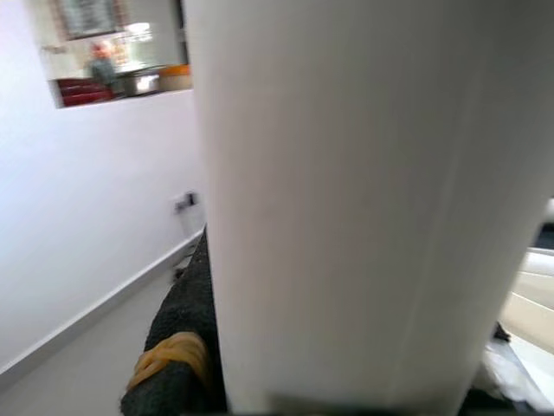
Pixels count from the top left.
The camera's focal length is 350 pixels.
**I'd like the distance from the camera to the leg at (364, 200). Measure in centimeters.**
4.6 cm

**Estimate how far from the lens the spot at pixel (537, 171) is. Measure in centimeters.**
4.3 cm

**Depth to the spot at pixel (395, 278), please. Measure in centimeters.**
4.8 cm

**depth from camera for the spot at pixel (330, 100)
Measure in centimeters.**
4.3 cm

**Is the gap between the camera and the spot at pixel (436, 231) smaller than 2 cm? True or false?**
false

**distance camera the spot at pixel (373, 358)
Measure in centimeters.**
5.4 cm

